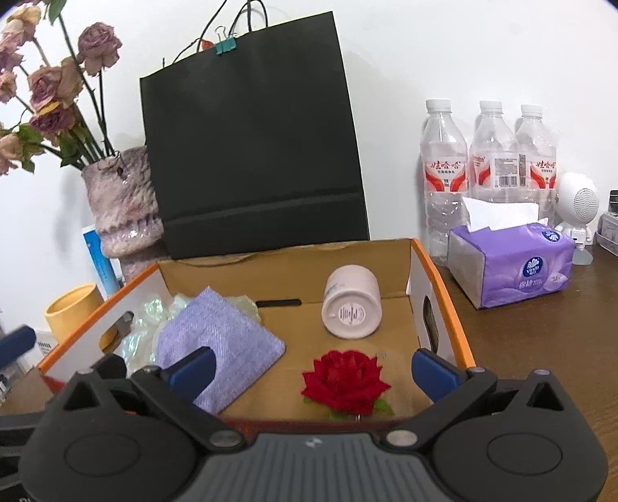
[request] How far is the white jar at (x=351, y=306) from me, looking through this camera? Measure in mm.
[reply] It's 267 mm away.
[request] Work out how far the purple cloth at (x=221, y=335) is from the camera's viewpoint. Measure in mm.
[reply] Close to 243 mm.
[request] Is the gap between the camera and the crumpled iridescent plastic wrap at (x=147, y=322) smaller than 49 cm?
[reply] yes
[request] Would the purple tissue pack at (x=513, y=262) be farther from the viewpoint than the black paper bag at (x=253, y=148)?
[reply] no
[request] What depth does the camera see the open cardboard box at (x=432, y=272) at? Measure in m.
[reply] About 0.227 m from the camera.
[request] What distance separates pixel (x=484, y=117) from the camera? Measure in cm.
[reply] I'd estimate 33.2 cm.
